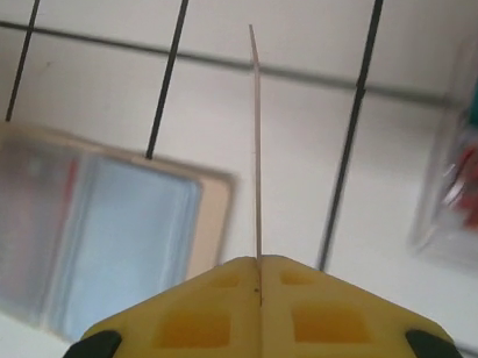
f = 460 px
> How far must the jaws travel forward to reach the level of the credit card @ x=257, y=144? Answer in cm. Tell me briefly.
12.5 centimetres or so.
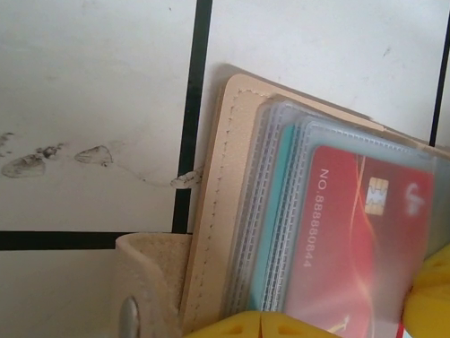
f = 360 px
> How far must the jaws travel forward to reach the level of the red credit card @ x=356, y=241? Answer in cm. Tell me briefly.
2.2 centimetres or so.
